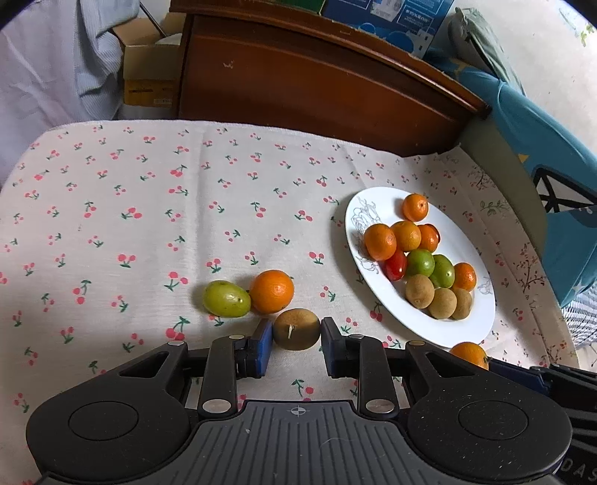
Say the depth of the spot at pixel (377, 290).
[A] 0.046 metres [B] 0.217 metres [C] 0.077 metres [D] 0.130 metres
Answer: B
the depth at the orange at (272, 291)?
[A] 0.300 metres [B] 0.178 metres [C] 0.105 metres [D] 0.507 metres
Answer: B
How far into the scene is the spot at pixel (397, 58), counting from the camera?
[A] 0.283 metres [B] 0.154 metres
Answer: A
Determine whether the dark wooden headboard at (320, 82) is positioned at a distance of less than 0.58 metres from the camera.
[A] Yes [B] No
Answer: A
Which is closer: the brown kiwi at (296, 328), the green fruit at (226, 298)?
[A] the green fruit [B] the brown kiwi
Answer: B
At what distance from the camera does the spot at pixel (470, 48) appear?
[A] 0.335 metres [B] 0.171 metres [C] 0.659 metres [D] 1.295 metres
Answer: A
